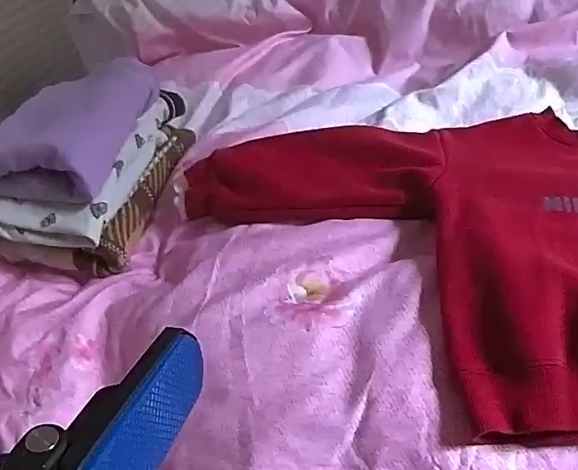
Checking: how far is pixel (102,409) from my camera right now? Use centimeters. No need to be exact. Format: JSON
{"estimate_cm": 9}
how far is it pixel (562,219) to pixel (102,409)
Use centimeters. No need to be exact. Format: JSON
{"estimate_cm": 42}
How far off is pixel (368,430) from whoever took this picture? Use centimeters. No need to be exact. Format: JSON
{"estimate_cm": 34}
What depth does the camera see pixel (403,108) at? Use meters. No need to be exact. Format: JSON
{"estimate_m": 0.61}
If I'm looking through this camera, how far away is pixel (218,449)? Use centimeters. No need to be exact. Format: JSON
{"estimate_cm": 36}
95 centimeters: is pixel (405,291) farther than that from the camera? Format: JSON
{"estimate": false}
